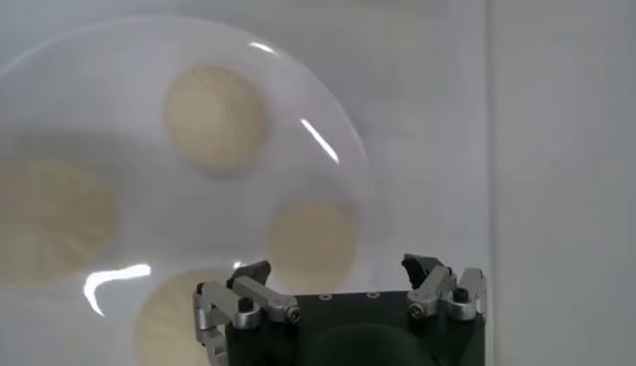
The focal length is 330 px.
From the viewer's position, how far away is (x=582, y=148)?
1.336 ft

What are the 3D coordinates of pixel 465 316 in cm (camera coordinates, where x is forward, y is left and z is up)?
(14.8, -6.5, -5.9)

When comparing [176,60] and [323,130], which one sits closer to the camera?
[176,60]

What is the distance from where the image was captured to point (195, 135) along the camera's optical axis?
275 mm

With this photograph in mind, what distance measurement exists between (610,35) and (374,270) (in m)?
0.485

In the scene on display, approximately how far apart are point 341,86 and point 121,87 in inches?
7.76

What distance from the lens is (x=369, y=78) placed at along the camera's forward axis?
35.4 cm

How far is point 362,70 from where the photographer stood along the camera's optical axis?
351mm

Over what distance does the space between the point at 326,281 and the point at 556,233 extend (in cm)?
27.1

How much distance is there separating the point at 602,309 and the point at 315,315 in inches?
14.90

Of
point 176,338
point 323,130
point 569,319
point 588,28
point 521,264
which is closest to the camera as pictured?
point 176,338

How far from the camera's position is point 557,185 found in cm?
38.5

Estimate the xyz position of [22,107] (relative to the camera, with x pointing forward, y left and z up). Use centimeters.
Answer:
(22.4, 20.5, 5.4)

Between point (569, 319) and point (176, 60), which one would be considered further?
point (569, 319)

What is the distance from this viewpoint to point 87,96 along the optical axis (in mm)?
242

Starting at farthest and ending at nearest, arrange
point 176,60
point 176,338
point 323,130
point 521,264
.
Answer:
point 521,264
point 323,130
point 176,60
point 176,338

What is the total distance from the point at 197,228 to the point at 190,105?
0.333 ft

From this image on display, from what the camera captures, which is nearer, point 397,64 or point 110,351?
point 110,351

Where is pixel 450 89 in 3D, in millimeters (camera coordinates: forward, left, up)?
(396, -155, 118)

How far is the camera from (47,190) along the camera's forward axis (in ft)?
0.759

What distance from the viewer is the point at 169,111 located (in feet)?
0.875

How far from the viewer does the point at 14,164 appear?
22.3 centimetres

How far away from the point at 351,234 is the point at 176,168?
16.8cm
